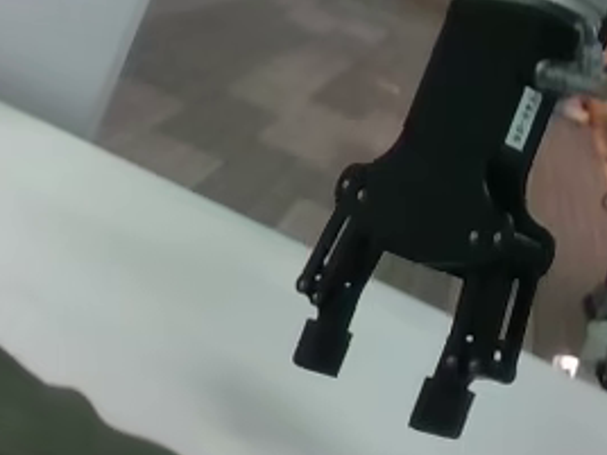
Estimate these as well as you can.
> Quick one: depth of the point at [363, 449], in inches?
Around 23.9in
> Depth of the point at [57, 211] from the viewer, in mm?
Around 720mm
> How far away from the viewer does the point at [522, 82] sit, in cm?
Around 48.3cm
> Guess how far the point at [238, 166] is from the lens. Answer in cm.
Around 368.9cm
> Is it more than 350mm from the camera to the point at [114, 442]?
Yes
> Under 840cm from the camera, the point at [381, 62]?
Yes
